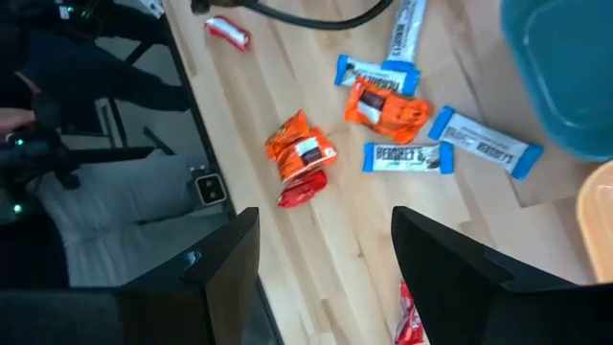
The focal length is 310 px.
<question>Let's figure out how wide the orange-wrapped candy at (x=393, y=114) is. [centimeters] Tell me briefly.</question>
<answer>Approximately 4.4 cm.</answer>
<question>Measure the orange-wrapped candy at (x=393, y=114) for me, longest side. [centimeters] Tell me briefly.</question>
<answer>8.5 cm or so.</answer>
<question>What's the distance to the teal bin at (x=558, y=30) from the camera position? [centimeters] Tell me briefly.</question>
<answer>25.7 cm from the camera.</answer>
